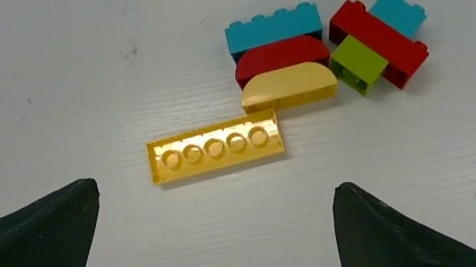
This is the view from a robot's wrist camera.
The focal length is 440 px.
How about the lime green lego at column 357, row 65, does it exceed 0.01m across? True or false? true
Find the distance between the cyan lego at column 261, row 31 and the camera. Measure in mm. About 293mm.
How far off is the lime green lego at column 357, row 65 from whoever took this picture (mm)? 278mm.
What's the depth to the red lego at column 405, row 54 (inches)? The camera is 10.7in from the red lego at column 405, row 54.
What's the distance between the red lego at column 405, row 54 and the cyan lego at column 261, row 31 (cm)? ~9.2cm
